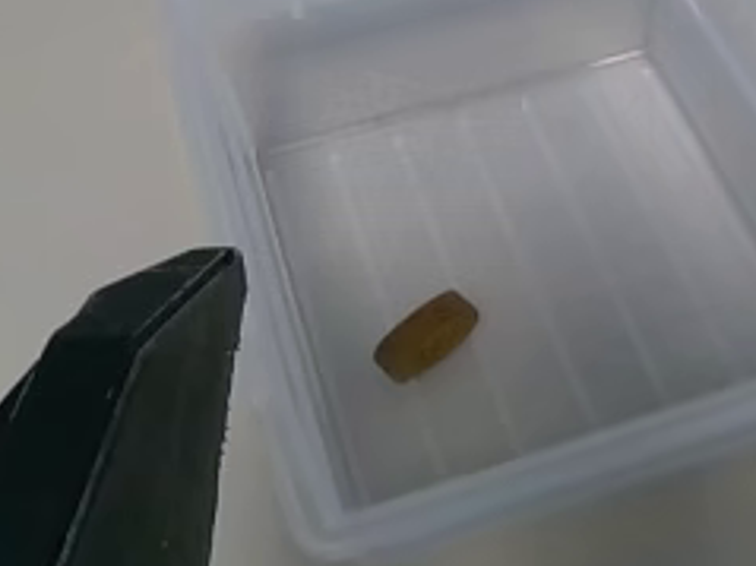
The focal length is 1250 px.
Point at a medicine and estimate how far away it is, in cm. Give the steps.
Location: (431, 339)
Edge pixels: (384, 371), (470, 302)
Span in the image = √((470 - 384)² + (371 - 302)²) = 110 px
Actual span ≈ 2.0 cm
Distance = focal length · actual span / span in the image = 1250 · 2.0 / 110 = 22.7 cm
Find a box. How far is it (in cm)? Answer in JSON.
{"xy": [555, 175], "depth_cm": 24.6}
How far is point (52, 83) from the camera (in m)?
0.259
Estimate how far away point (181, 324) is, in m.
0.110
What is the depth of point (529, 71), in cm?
25.9
